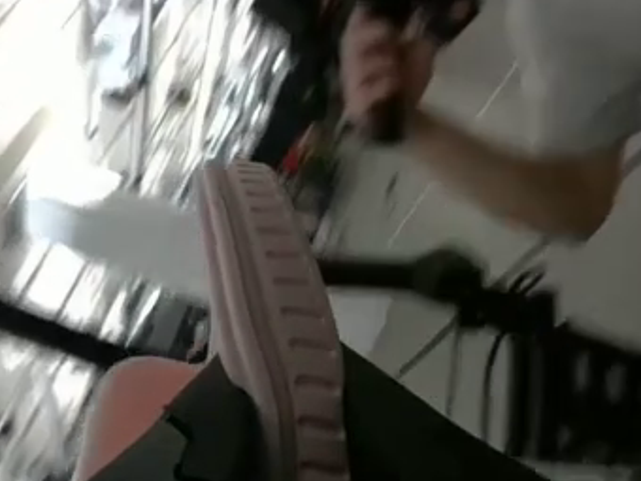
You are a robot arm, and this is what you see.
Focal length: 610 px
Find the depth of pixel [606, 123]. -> 729 millimeters
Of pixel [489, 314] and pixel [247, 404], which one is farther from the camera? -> pixel [489, 314]
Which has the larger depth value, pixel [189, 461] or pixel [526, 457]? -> pixel [526, 457]
